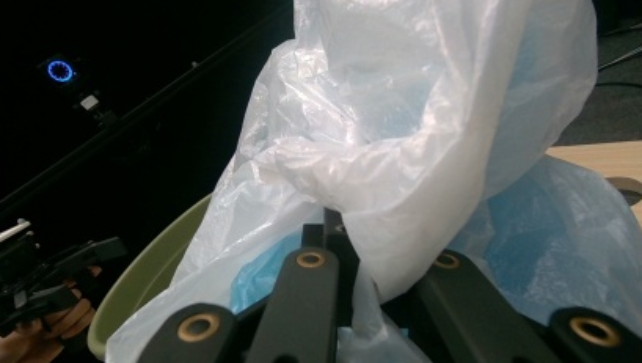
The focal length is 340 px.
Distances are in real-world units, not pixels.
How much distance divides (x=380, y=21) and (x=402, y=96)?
0.022 m

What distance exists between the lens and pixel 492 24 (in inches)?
2.86

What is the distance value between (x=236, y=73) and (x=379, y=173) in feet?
3.866

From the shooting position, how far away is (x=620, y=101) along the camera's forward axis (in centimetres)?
136.9

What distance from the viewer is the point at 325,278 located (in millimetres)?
71

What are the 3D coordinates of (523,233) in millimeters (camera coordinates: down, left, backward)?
(20, -79, -132)

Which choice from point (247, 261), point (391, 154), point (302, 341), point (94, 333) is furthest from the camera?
point (94, 333)

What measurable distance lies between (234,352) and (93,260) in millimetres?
450

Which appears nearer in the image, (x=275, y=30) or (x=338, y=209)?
(x=338, y=209)

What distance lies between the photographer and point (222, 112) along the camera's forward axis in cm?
115.7

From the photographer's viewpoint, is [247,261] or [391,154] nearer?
[391,154]

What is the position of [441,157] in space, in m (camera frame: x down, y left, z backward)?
(-0.005, -0.026, -0.074)

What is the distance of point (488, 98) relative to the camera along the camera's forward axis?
0.073 meters

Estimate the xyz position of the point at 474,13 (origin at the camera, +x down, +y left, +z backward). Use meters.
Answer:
(-0.038, -0.035, -0.076)

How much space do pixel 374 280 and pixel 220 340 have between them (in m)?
0.036

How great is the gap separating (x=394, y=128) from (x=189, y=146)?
1.123 meters

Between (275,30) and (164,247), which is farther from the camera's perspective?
(275,30)

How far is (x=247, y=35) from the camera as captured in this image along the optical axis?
1164 mm

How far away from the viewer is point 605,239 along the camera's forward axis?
11.9cm

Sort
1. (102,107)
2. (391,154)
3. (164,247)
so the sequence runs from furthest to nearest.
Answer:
(102,107) > (164,247) > (391,154)

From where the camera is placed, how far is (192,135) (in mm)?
1116

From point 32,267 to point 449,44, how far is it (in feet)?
1.640

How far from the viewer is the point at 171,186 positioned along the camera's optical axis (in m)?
1.108
